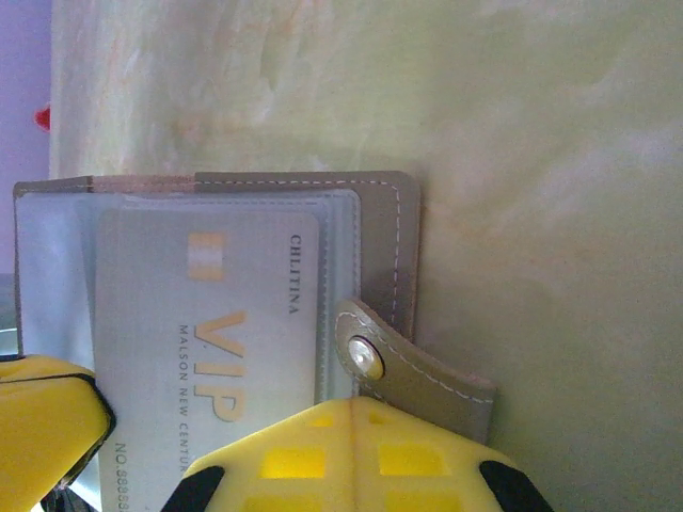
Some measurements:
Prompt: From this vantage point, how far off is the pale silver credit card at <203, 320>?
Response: 9.5 centimeters.

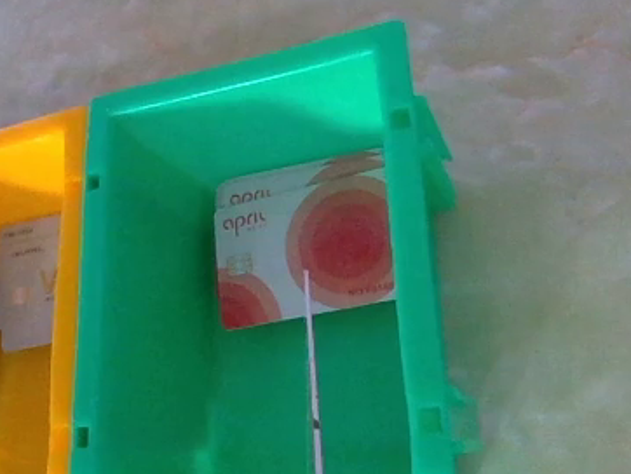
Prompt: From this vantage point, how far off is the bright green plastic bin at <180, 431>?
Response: 25.2 centimeters.

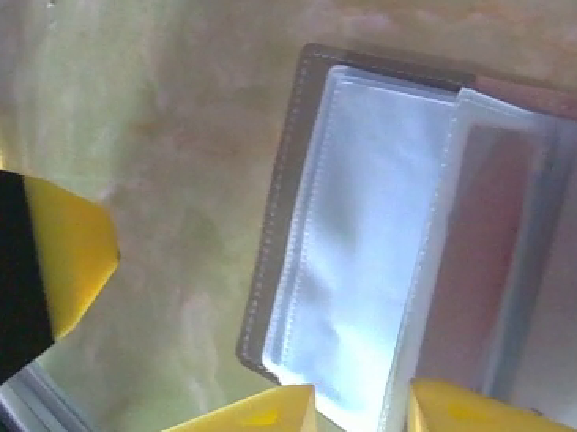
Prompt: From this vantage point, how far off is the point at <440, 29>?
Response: 15.6 centimeters.

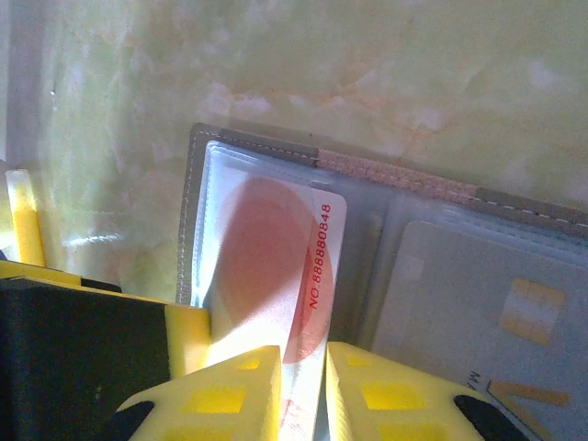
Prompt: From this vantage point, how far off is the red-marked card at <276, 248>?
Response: 10.7 centimeters.

